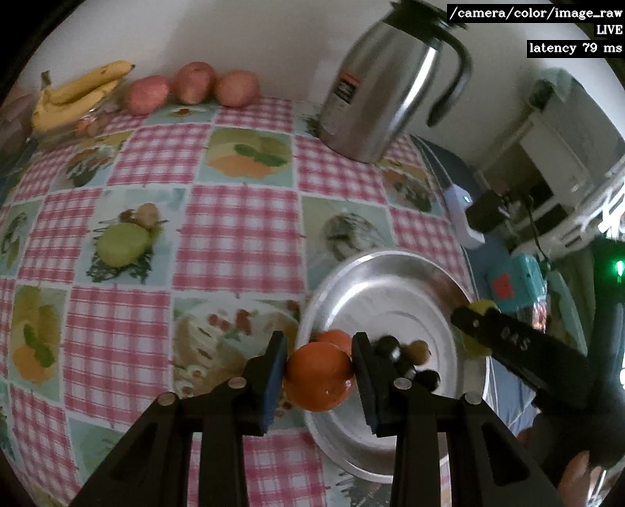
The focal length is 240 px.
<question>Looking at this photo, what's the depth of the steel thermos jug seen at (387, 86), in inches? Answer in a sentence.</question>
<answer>As far as I can tell, the steel thermos jug seen at (387, 86) is 8.7 inches from the camera.</answer>
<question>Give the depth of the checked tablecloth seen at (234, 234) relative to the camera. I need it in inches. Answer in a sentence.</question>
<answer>The depth of the checked tablecloth seen at (234, 234) is 8.7 inches.</answer>
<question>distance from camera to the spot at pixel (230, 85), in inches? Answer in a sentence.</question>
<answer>From the lens, the spot at pixel (230, 85) is about 10.3 inches away.</answer>
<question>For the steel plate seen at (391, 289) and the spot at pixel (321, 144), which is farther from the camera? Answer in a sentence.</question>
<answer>Of the steel plate seen at (391, 289) and the spot at pixel (321, 144), the one with the larger depth is the spot at pixel (321, 144).</answer>
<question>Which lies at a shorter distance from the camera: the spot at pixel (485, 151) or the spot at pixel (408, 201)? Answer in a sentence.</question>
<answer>In this photo, of the spot at pixel (485, 151) and the spot at pixel (408, 201), the one closer to the camera is the spot at pixel (408, 201).</answer>
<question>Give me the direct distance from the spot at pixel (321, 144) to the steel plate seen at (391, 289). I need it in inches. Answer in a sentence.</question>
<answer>The segment joining the spot at pixel (321, 144) and the steel plate seen at (391, 289) has a length of 9.2 inches.</answer>
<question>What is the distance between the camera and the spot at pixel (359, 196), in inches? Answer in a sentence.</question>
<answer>The scene depth at the spot at pixel (359, 196) is 11.5 inches.</answer>
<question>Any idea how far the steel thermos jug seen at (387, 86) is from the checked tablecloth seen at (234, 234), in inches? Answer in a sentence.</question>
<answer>The actual distance between the steel thermos jug seen at (387, 86) and the checked tablecloth seen at (234, 234) is close to 10.1 inches.</answer>
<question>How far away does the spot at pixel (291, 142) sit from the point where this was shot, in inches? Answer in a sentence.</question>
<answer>The camera is separated from the spot at pixel (291, 142) by 11.7 inches.</answer>
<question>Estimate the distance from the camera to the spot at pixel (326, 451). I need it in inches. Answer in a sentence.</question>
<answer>As far as I can tell, the spot at pixel (326, 451) is 5.5 inches from the camera.</answer>
